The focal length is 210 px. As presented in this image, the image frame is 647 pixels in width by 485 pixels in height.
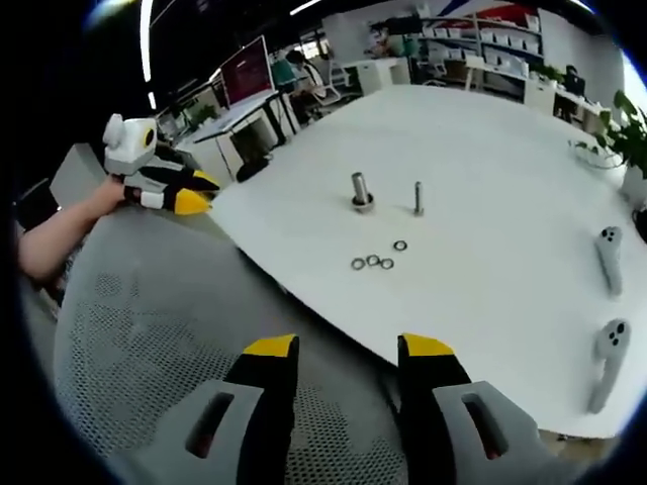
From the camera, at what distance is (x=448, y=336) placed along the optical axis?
0.201 metres

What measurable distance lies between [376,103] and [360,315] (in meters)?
0.854

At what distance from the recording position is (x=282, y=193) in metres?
0.465

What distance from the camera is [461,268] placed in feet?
0.809

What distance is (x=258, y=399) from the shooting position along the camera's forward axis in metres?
0.053

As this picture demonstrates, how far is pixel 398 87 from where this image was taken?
2.983 ft

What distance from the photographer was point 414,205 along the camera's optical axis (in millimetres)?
335

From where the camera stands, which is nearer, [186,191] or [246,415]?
[246,415]

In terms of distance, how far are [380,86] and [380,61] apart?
498 millimetres

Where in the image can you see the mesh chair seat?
(152, 333)

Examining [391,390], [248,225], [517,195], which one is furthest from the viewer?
[248,225]

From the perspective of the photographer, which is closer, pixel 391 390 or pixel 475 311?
pixel 391 390

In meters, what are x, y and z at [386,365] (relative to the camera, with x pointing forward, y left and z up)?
(0.204, -0.052, -0.133)

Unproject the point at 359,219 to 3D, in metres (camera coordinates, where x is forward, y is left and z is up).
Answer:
(0.348, -0.033, 0.039)

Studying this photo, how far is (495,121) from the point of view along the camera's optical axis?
47.4 centimetres

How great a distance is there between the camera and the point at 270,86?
1.899ft

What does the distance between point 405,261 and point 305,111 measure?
2745mm

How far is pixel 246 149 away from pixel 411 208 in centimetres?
238.7
